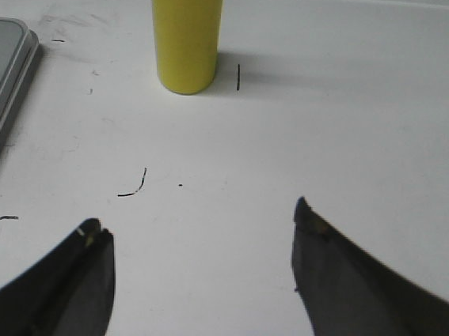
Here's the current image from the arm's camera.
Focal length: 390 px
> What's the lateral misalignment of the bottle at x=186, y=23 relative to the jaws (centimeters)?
left 1.0
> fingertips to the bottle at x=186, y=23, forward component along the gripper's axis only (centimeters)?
23.4
